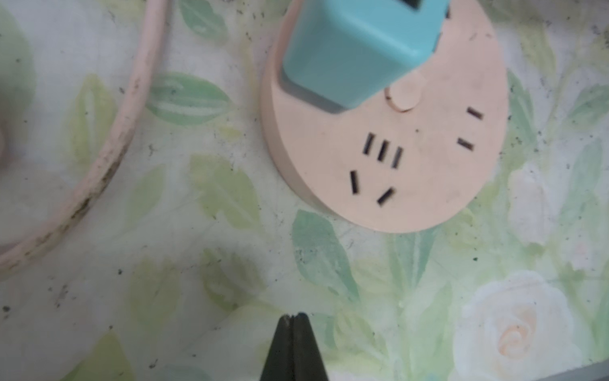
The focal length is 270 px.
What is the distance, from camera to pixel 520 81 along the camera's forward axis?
15.5 centimetres

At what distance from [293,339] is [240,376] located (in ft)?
0.188

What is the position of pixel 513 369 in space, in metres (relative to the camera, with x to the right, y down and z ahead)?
(0.118, 0.094, 0.163)

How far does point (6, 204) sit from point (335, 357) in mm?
145

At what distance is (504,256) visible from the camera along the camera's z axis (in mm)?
157

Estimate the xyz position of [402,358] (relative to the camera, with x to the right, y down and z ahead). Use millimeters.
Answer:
(49, 79, 143)

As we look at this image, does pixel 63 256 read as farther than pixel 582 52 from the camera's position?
No

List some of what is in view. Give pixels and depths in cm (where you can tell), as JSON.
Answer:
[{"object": "teal charger", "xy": [362, 28], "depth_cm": 5.0}, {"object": "pink cord", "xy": [136, 111]}]

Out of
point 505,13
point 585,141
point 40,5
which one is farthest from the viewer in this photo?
point 585,141

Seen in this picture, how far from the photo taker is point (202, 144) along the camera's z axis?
0.365ft

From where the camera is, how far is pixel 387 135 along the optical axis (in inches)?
4.00

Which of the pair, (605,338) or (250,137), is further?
(605,338)

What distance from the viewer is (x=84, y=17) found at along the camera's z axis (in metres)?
0.097

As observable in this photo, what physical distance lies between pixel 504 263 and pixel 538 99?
0.090 metres

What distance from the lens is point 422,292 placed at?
0.472 ft

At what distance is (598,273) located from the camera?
0.582 feet

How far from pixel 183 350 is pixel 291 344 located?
0.061 metres

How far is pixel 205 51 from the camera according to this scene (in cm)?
11.0
